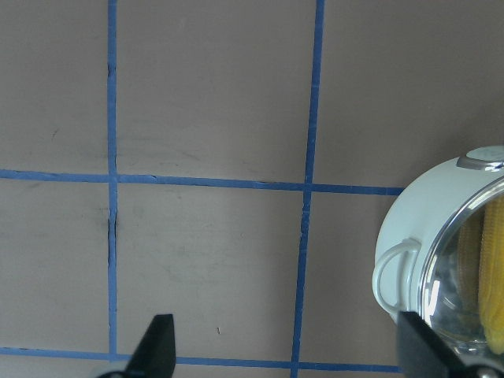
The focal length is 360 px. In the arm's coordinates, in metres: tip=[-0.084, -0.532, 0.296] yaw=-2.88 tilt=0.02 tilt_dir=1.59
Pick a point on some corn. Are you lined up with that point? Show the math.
Corn: at (491, 295)
Going straight down, the gripper lands at: (265, 207)
Offset right in the picture ≈ 0.244 m
Offset up in the picture ≈ -0.088 m
Picture right, in the arm's axes = (cos(yaw), sin(yaw)) = (cos(-2.88), sin(-2.88)) = (-0.966, -0.259)
Picture up, in the arm's axes = (-sin(yaw), cos(yaw)) = (0.259, -0.966)
Move = offset right · picture right + offset up · picture up = 0.244 · (-0.966, -0.259) + (-0.088) · (0.259, -0.966) = (-0.258, 0.022) m
Target = tip + move = (-0.084, -0.532) + (-0.258, 0.022) = (-0.342, -0.510) m
Distance to move = √((-0.258)² + 0.022²) = 0.259 m
Lined up (within 0.02 m)? 0.259 ≥ 0.02, so no
